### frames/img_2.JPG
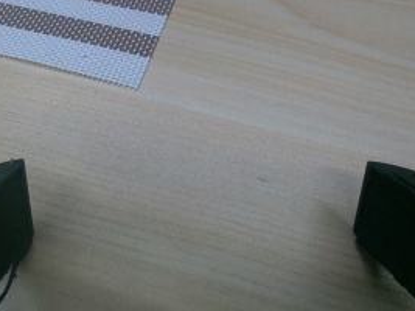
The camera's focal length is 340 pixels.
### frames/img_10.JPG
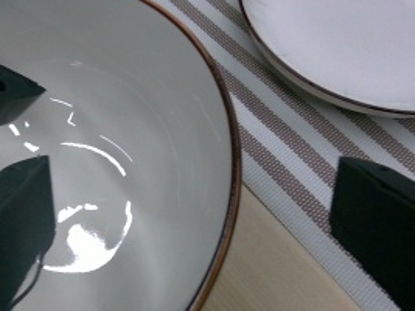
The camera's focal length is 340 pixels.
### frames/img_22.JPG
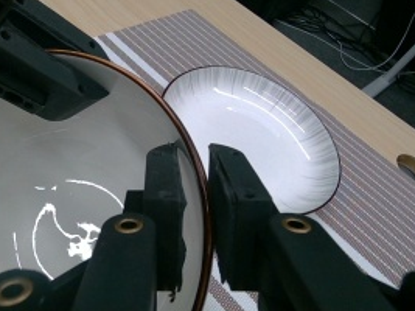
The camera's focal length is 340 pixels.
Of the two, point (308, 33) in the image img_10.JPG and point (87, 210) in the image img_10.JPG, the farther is point (308, 33) in the image img_10.JPG.
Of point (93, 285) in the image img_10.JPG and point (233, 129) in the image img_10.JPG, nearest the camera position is point (233, 129) in the image img_10.JPG.
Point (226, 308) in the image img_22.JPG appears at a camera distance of 25cm.
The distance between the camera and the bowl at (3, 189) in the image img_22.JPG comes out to 14cm.
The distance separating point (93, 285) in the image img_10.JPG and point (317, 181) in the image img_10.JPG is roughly 14cm.
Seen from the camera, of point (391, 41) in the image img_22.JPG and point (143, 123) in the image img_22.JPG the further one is point (391, 41) in the image img_22.JPG.
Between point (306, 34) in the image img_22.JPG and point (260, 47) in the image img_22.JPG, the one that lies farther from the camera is point (306, 34) in the image img_22.JPG.
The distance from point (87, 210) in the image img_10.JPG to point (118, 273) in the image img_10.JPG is 3cm.
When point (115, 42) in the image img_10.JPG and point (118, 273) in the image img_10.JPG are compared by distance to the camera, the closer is point (115, 42) in the image img_10.JPG.
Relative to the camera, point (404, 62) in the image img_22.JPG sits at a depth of 187cm.
